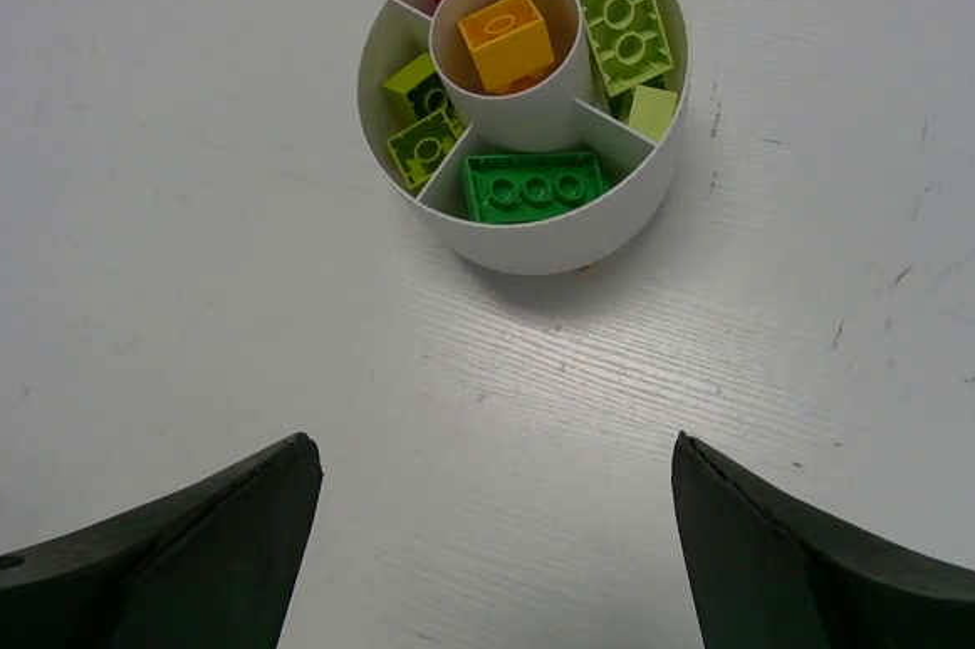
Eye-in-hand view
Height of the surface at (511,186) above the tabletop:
7.8 cm
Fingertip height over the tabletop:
20.0 cm
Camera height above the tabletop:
34.7 cm
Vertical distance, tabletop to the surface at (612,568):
0.0 cm
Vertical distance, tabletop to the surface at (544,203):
6.9 cm
